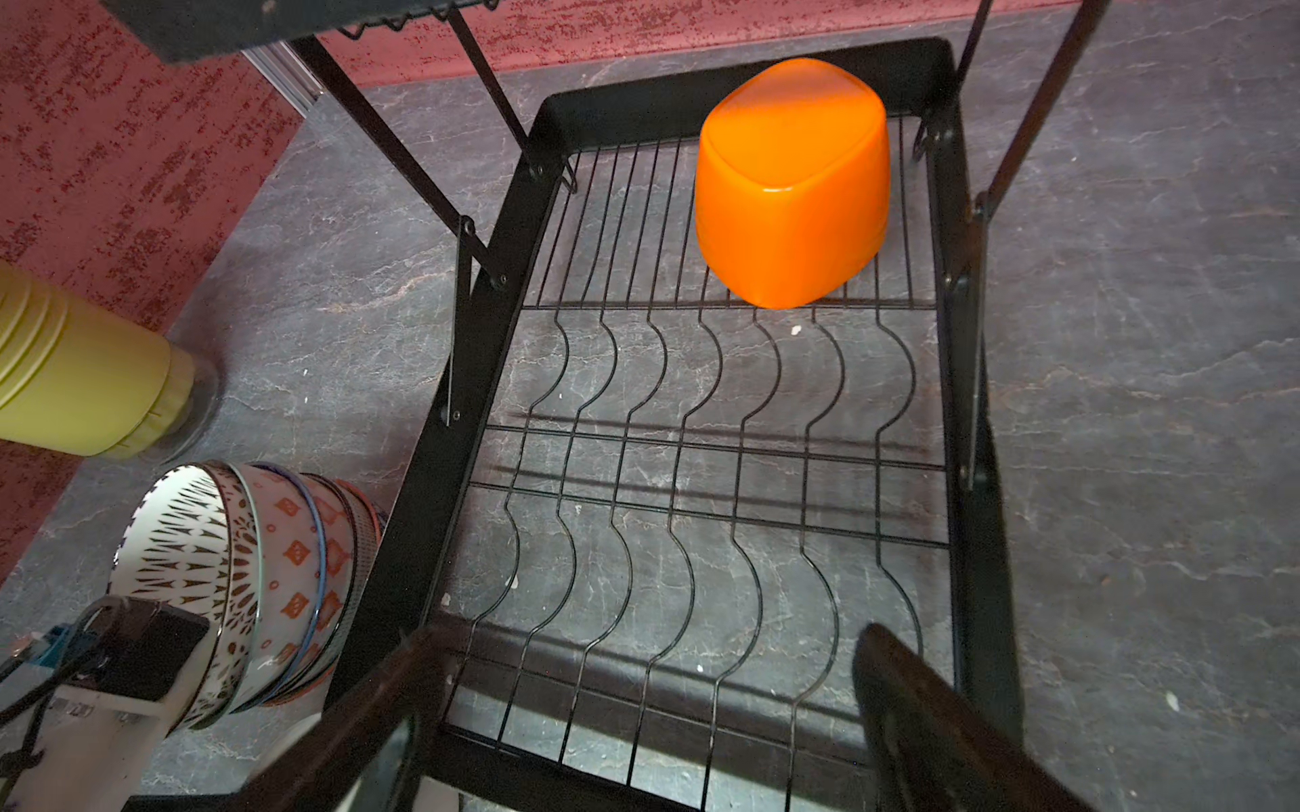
Operator: Is the width of the orange bowl seen at column 791, row 183 shorter than 2 inches?
Robot: no
Operator: The orange bowl seen at column 791, row 183 is fixed in place; which horizontal direction should the patterned bowls seen at column 232, row 584 be shifted to reach it?
Robot: right
Operator: Moving the dish rack seen at column 485, row 337 so it sits at the patterned bowls seen at column 232, row 584: farther from the camera, or closer to the camera?
Robot: closer
Operator: For reaching the orange bowl seen at column 791, row 183, does the dish rack seen at column 485, row 337 go up or down in the picture?
Robot: up
